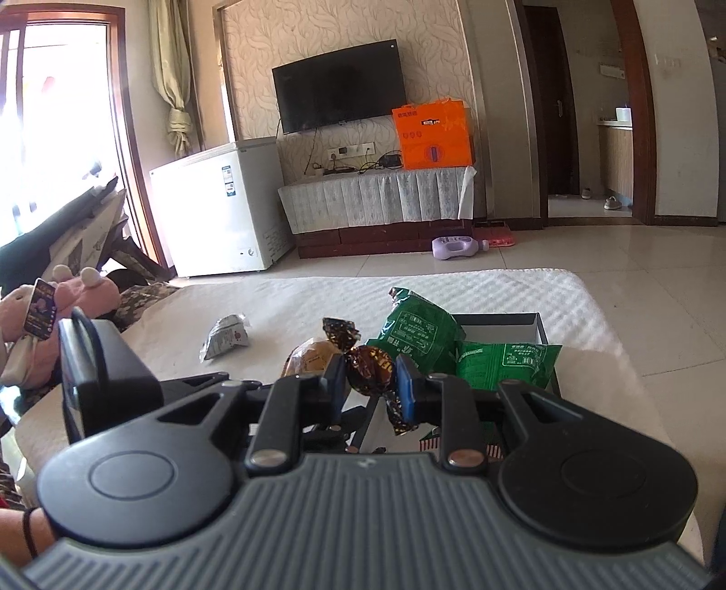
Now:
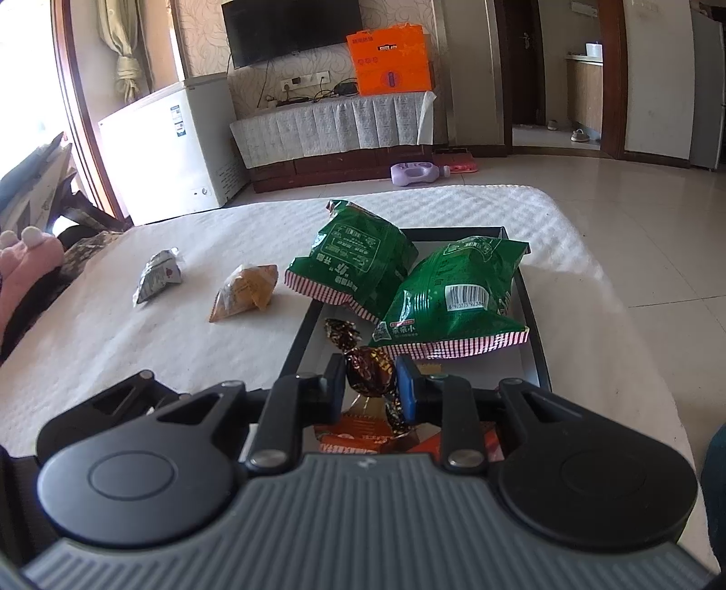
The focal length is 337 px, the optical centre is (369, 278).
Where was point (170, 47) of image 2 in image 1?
[221, 105]
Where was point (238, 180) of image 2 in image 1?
[284, 244]
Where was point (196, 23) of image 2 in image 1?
[247, 84]
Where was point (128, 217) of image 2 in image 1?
[172, 267]
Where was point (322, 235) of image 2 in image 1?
[391, 321]
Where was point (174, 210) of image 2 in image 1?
[219, 267]
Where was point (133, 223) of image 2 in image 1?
[177, 273]
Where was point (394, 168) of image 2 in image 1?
[435, 242]
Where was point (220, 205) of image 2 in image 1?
[265, 267]
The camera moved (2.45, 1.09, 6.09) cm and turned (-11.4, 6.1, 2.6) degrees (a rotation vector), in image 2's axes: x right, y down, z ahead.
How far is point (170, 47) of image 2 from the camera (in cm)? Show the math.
In image 1: (221, 105)
Lens distortion: too large to triangulate
Depth by eye ~ 174.6 cm
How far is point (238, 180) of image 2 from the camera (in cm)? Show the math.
In image 1: (284, 244)
Lens distortion: too large to triangulate
Depth by eye ~ 207.4 cm
